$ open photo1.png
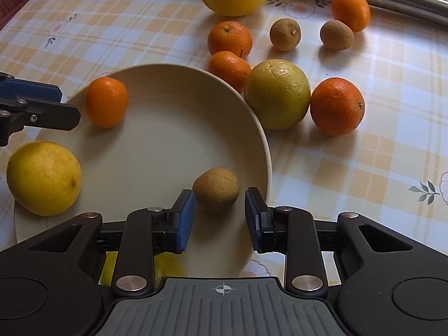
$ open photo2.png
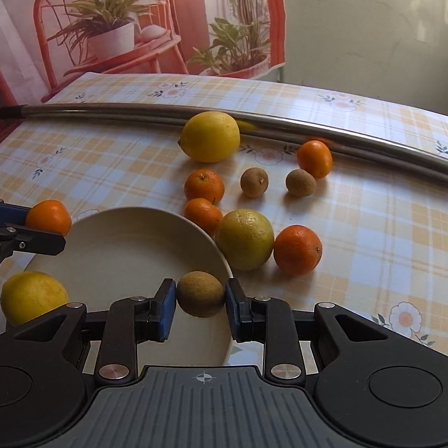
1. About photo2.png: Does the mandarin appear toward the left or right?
right
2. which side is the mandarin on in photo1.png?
left
